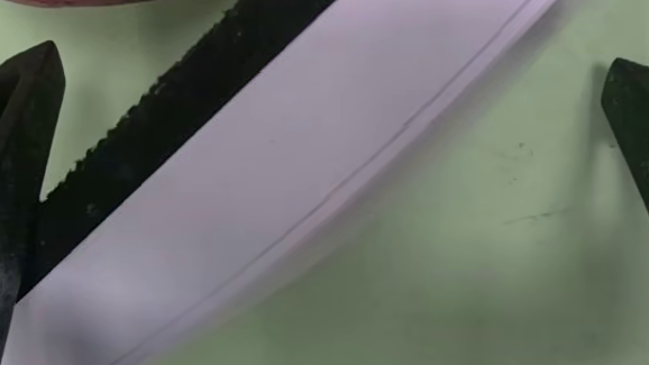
Query: Are the camera and the white block seen at (x=319, y=121) separated by more than 13 cm? (yes/no)
Result: No.
Query: What's the spatial distance between the surface at (x=347, y=330) and the white block seen at (x=319, y=121)? Use a full sentence.
Result: The vector from the surface at (x=347, y=330) to the white block seen at (x=319, y=121) has a length of 9.1 cm.
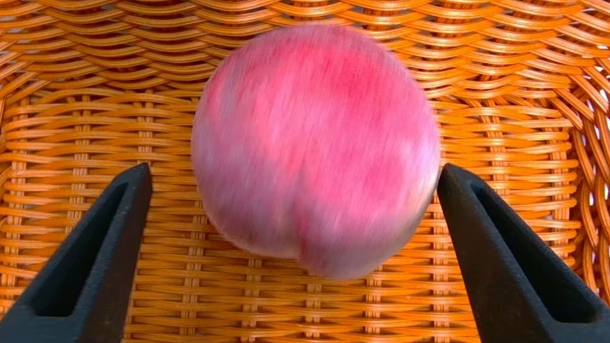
Query: Are the camera and the round pink-red peach seen at (x=317, y=147) separated by more than 15 cm? (yes/no)
Result: No.
Query: What's the spatial distance between the round pink-red peach seen at (x=317, y=147) and the surface at (x=10, y=76)? Use a full sentence.
Result: The vector from the round pink-red peach seen at (x=317, y=147) to the surface at (x=10, y=76) has a length of 12.8 cm.
